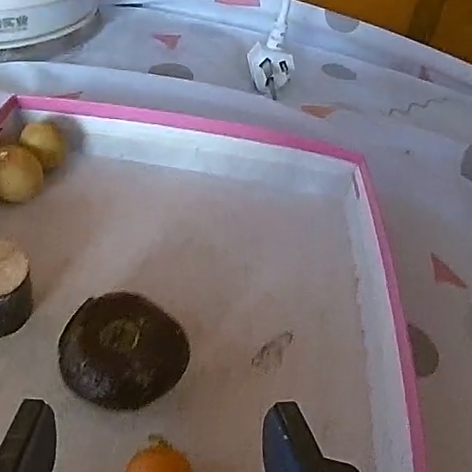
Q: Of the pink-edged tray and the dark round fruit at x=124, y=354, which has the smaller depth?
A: dark round fruit
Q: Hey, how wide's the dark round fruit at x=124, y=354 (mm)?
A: 40
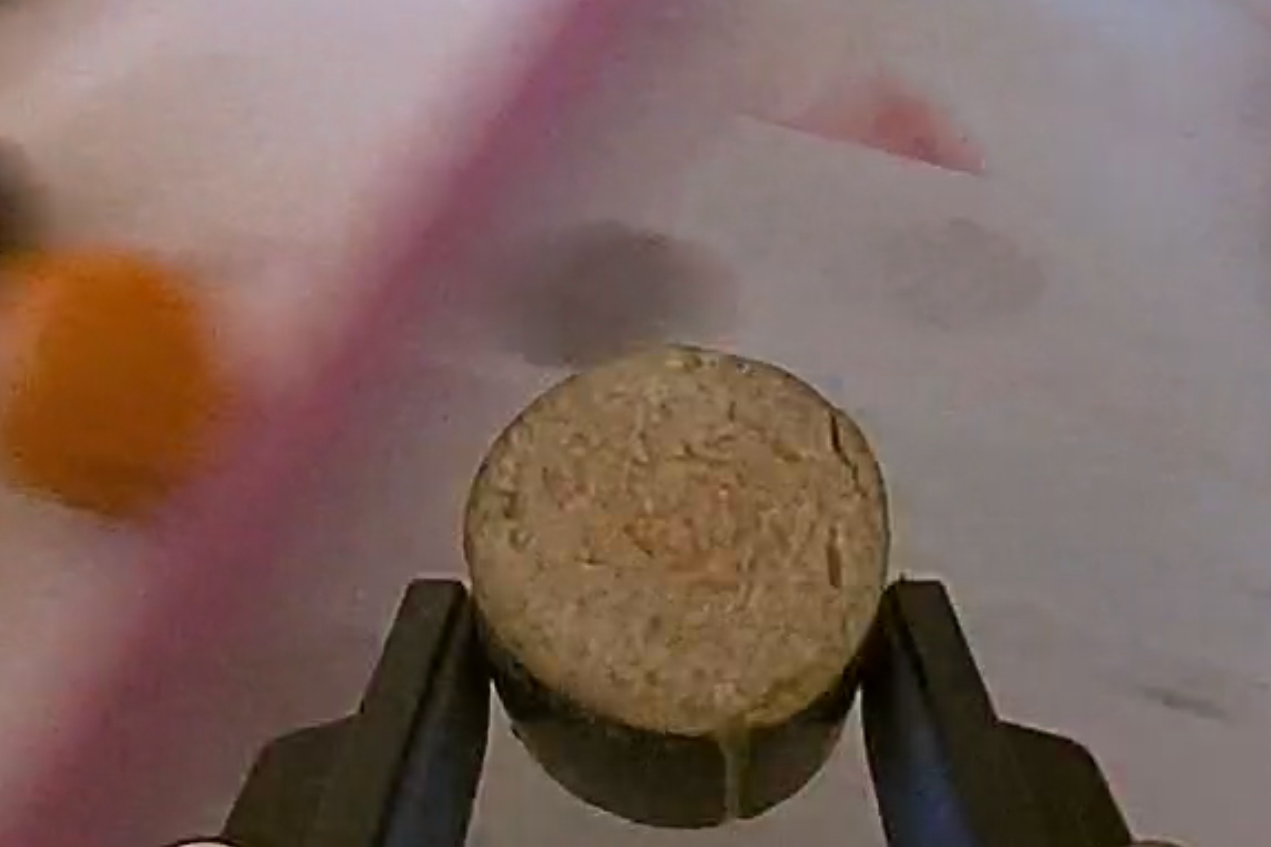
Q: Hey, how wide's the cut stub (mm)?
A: 34
